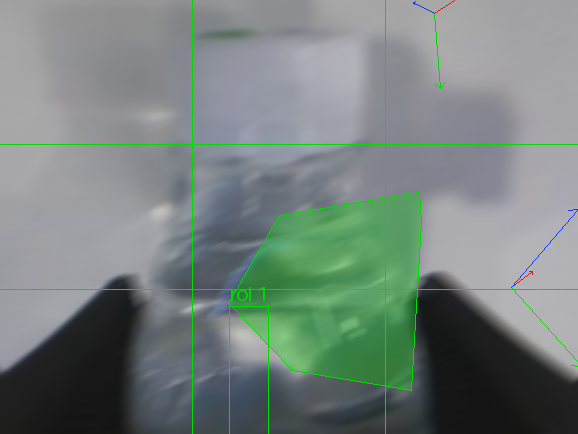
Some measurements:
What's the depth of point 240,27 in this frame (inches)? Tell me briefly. I'd say 4.6in.
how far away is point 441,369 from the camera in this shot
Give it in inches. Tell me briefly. It's about 4.0in away.
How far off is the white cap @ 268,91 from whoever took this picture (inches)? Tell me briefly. 4.4in or so.
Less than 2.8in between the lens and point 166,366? nope
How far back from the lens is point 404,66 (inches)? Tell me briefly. It's roughly 4.7in from the lens.
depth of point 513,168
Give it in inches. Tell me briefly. I'd say 5.1in.
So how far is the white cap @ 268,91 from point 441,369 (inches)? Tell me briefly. Somewhere around 2.4in.
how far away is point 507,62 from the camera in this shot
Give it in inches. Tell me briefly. It's about 4.7in away.
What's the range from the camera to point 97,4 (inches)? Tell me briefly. It's roughly 4.5in from the lens.
